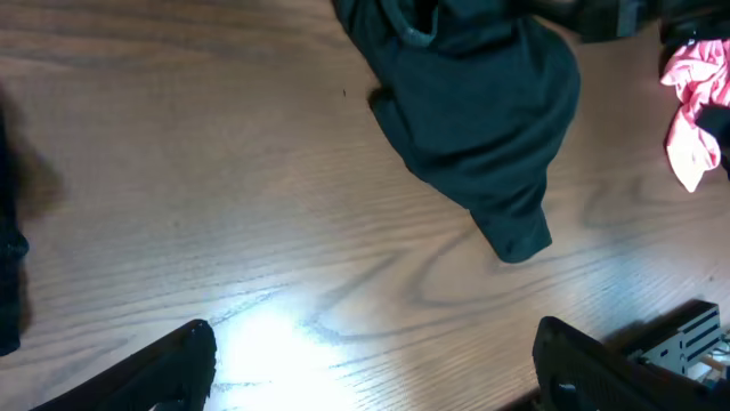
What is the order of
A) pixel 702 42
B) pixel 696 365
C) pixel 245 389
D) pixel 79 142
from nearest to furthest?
pixel 79 142 → pixel 245 389 → pixel 702 42 → pixel 696 365

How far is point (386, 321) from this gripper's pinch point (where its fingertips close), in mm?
249

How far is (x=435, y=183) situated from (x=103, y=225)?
0.256 metres

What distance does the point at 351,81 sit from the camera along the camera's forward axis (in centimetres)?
31.0

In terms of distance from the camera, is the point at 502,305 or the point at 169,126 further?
the point at 502,305

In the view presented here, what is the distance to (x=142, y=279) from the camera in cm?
25.7

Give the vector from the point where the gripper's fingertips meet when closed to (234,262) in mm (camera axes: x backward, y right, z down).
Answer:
(-185, -100, 9)

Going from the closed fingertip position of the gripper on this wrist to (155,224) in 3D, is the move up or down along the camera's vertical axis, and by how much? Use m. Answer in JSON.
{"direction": "up", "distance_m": 0.021}

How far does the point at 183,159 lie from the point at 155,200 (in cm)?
3.4

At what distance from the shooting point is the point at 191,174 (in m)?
0.266

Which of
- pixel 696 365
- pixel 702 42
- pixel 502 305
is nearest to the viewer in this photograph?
pixel 502 305

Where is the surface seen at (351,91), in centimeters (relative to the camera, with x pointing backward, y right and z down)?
(-31.0, -1.3, -9.6)

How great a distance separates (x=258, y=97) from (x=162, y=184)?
0.094 metres

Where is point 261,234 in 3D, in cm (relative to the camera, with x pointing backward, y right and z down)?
(-28.7, -8.2, 2.2)

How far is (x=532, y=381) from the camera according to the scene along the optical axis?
0.409 m

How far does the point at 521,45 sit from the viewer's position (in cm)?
31.9

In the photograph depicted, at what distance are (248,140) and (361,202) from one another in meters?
0.104

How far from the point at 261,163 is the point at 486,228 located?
220 millimetres

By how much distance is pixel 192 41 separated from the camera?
0.860 ft

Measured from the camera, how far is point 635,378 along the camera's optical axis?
62 millimetres

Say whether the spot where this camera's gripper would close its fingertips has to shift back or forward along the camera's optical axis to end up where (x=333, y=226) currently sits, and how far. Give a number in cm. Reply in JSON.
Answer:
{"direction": "forward", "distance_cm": 21.5}

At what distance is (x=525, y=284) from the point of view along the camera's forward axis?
39.7cm

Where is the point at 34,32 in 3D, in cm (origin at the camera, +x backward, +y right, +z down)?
(-22.8, -20.6, -10.8)

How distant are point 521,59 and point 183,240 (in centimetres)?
31.1

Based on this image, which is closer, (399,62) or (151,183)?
(151,183)

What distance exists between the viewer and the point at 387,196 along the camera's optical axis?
1.076ft

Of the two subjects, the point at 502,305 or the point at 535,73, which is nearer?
the point at 535,73
